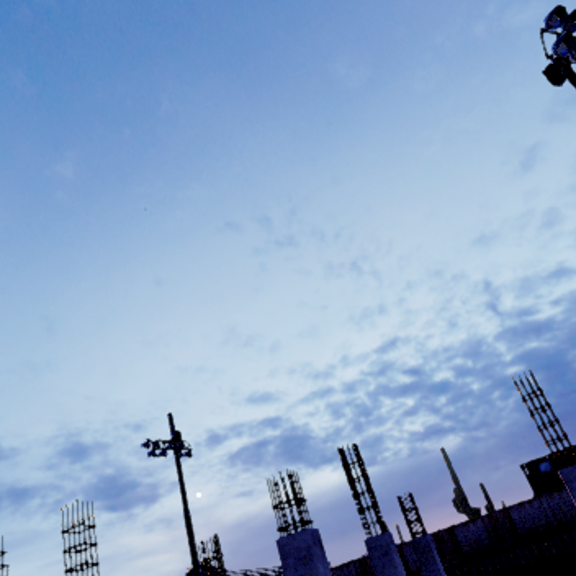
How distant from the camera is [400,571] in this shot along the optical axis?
12.3m

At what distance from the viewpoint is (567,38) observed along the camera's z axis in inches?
567

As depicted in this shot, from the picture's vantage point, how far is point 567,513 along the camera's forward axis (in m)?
33.4

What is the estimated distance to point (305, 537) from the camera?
8684 mm

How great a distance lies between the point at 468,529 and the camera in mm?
35412

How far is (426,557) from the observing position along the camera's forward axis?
1649 centimetres
